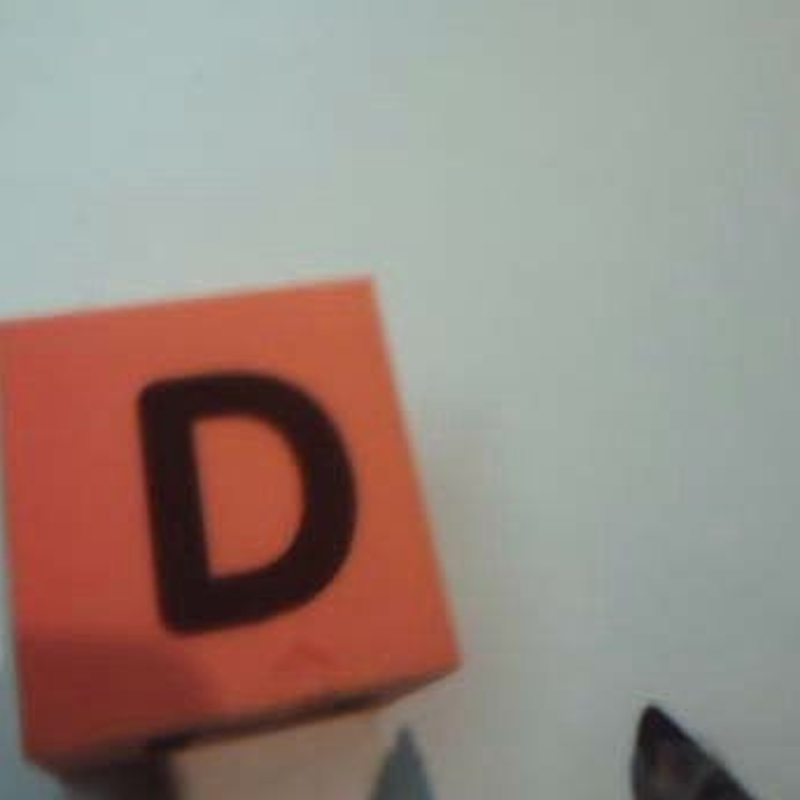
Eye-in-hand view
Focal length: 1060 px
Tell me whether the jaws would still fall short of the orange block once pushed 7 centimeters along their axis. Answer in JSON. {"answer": false}
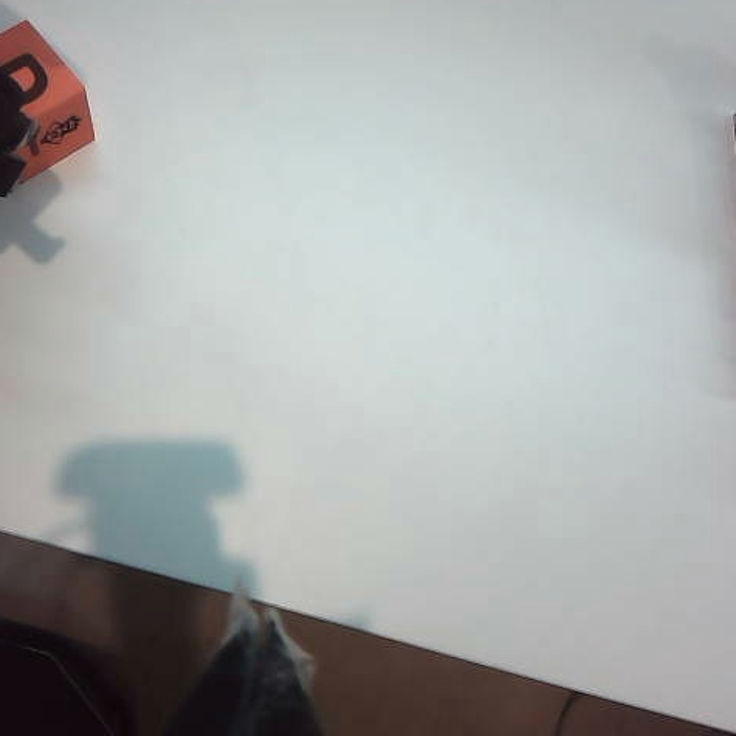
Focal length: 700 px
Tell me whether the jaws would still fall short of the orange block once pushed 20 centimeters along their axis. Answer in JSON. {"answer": true}
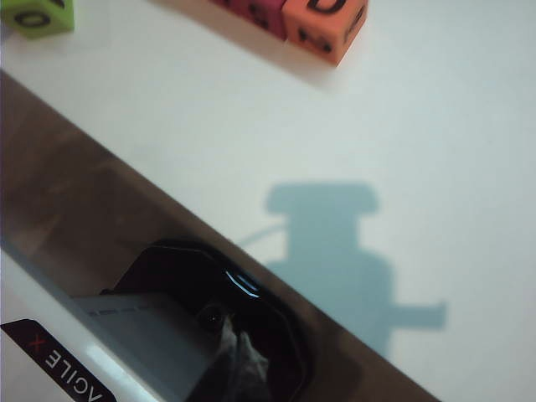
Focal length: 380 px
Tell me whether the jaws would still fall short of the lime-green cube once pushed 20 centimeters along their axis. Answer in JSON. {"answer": true}
